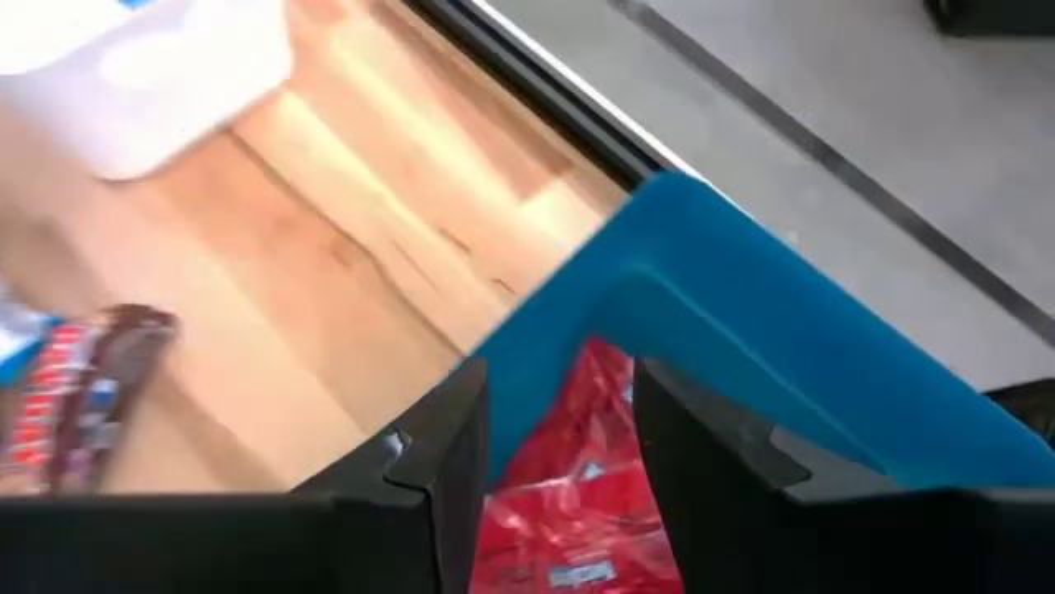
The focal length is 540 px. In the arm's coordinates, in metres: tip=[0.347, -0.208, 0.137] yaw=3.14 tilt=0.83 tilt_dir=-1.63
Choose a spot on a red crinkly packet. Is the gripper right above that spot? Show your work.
Red crinkly packet: pixel (569, 497)
Where the gripper would land: (535, 476)
Gap right in the image ≈ 0.013 m
Gap up in the image ≈ -0.008 m
Image right, in the arm's axes = (cos(yaw), sin(yaw)) = (cos(3.14), sin(3.14)) = (-1.000, 0.002)
Image up, in the arm's axes = (-sin(yaw), cos(yaw)) = (-0.002, -1.000)
Move = gap right · image right + gap up · image up = 0.013 · (-1.000, 0.002) + (-0.008) · (-0.002, -1.000) = (-0.013, 0.008) m
Goal = tip + move = (0.347, -0.208) + (-0.013, 0.008) = (0.334, -0.200) m
Length of the move = √((-0.013)² + 0.008²) = 0.015 m
Lined up (within 0.02 m)? 0.015 < 0.02, so yes
